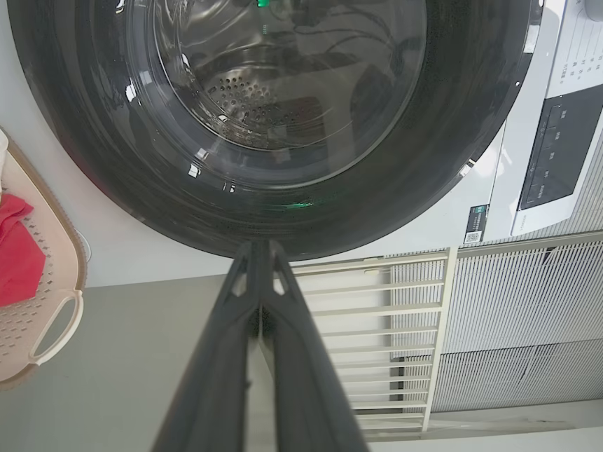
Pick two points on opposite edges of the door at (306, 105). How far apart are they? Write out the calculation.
Physical span ≈ 49.2 cm
Endpoints: (39, 105), (510, 105)
Span in pixels = 510 - 39 = 471 px
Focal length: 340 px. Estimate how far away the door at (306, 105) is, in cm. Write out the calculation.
Depth = focal length × physical span / span in pixels = 340 × 49.2 / 471 = 35.5 cm
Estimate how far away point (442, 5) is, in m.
0.31
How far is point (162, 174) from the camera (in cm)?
42.7
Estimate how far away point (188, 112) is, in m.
0.44
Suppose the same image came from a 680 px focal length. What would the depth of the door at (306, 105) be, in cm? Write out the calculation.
Depth = focal length × physical span / span in pixels = 680 × 49.2 / 471 = 71.0 cm
